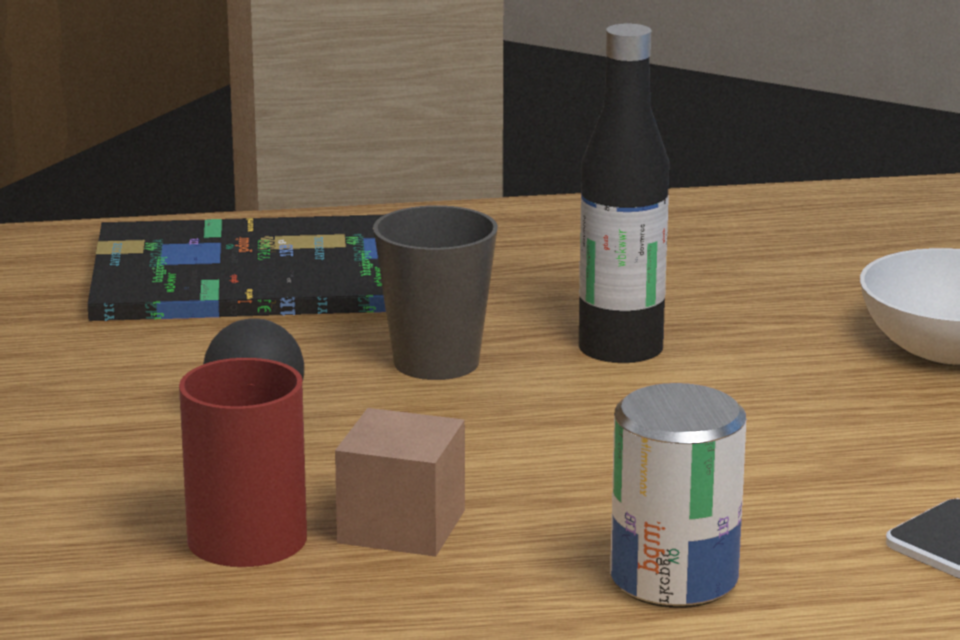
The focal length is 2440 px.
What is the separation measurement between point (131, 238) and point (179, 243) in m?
0.040

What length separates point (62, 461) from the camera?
61.19 inches

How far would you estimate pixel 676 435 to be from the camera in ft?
4.393

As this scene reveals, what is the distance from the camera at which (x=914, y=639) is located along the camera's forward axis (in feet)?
4.430

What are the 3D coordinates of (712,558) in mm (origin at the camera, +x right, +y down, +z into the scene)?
(131, 134, 1370)

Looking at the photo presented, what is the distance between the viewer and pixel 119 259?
1841 mm

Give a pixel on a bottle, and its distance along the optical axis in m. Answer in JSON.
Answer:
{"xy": [624, 212], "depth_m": 1.653}

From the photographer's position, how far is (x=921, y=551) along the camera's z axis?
1.429m

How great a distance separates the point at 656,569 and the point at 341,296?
1.566 feet

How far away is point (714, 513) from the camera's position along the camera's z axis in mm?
1359

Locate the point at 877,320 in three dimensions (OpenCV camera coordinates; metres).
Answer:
(0.275, 0.000, 1.691)

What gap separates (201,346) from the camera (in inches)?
67.84

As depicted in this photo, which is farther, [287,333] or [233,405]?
[287,333]

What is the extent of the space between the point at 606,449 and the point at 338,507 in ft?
0.690

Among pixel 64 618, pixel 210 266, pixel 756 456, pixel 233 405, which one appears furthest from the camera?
pixel 210 266

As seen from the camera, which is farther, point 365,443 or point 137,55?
point 137,55

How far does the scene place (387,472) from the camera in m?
1.425

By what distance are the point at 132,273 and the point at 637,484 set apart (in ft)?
1.926

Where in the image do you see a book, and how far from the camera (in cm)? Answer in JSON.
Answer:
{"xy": [235, 268], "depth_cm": 182.4}
